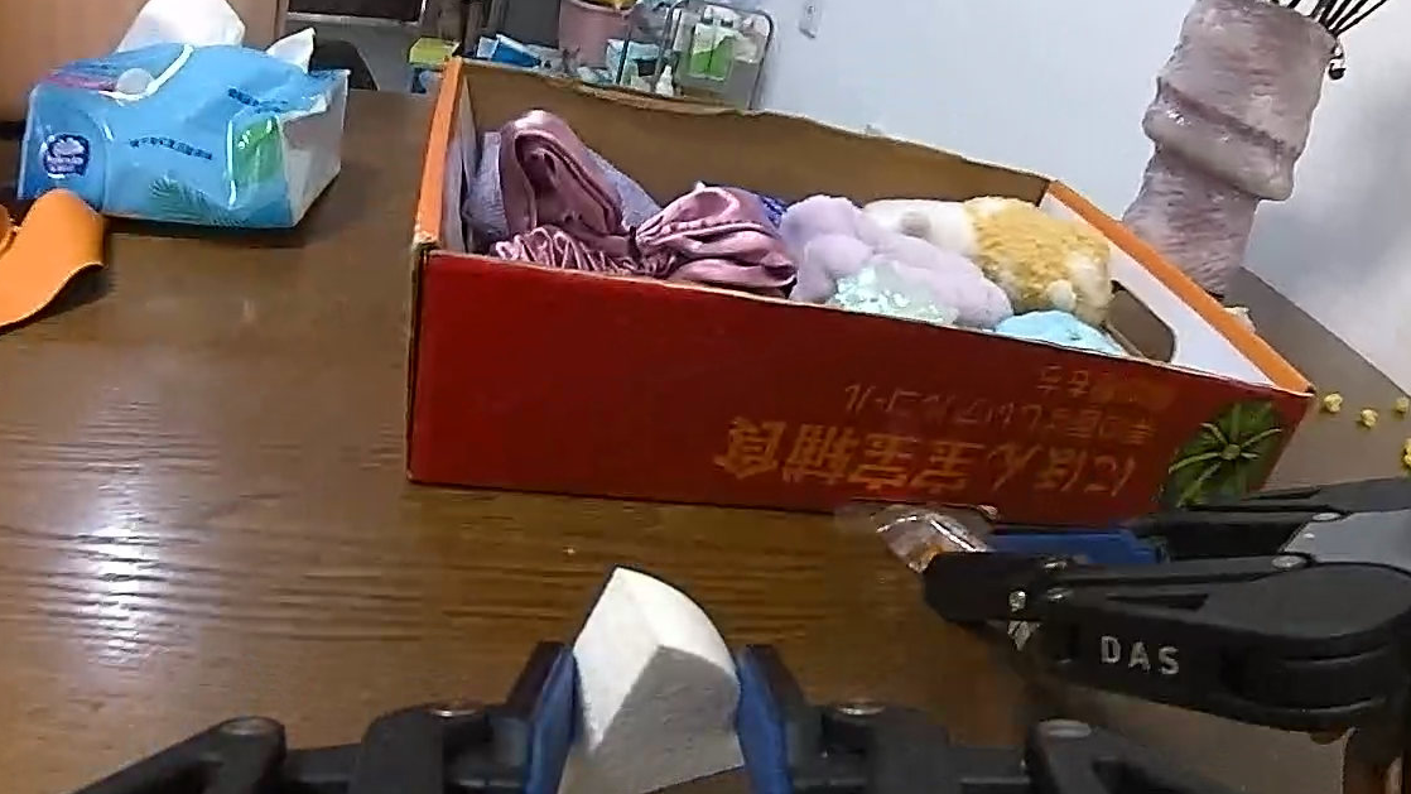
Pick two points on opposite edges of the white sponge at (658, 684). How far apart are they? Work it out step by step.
Physical span ≈ 3.4 cm
Opposite edges: (649, 790), (668, 586)
Apparent span = √((668 − 649)² + (790 − 586)²) = 205 px
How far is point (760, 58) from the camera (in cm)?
202.5
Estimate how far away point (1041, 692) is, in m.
0.24
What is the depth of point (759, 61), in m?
2.02
